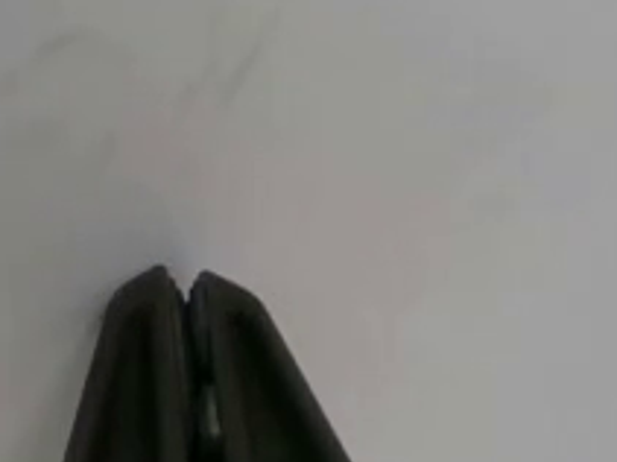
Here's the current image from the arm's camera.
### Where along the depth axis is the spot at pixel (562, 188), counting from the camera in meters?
0.179 m

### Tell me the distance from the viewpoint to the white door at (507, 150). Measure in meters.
0.163 m

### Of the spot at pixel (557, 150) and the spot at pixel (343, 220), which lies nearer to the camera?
the spot at pixel (343, 220)

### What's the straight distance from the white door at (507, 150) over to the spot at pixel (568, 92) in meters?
0.013 m

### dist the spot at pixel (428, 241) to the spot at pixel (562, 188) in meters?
0.030 m

